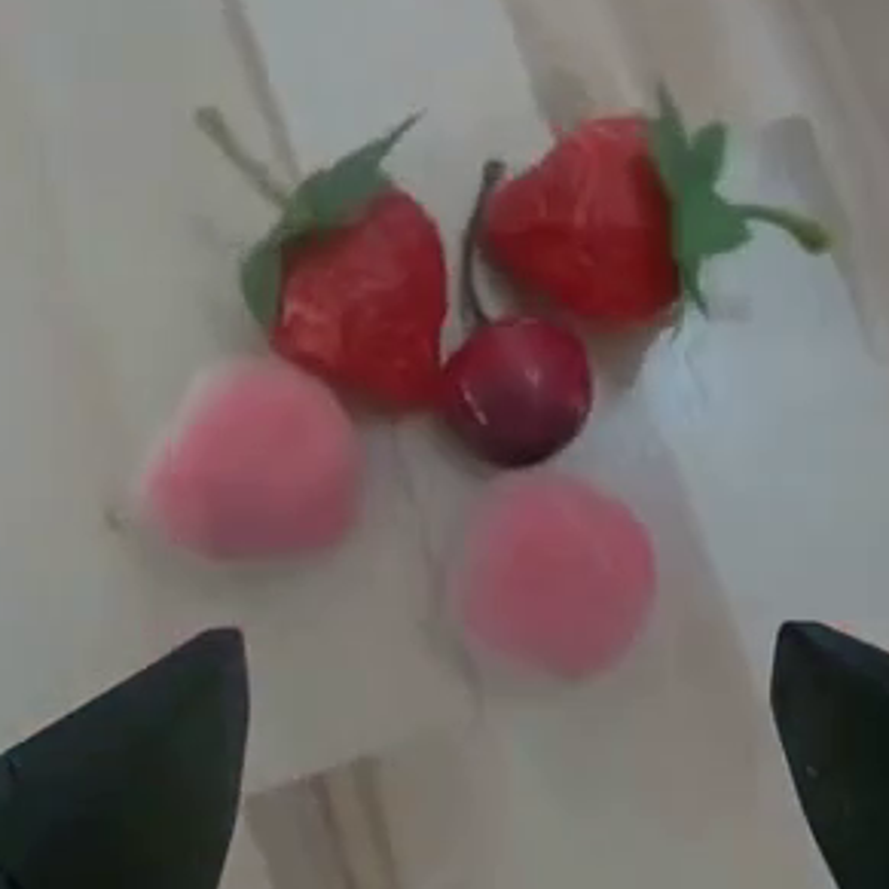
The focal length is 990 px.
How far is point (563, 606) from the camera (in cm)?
14.7
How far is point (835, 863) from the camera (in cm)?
9.4
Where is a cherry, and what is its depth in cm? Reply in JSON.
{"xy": [520, 368], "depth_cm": 15.3}
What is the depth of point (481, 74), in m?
0.17
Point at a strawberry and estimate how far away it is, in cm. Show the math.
Location: (609, 224)
Edges: (593, 119), (681, 294)
Size in the image = sqrt((681 - 593)^2 + (294 - 119)^2) = 196 px
True size ≈ 2.9 cm
Distance from the camera = focal length * true size / size in the image = 990 * 2.9 / 196 = 14.6 cm
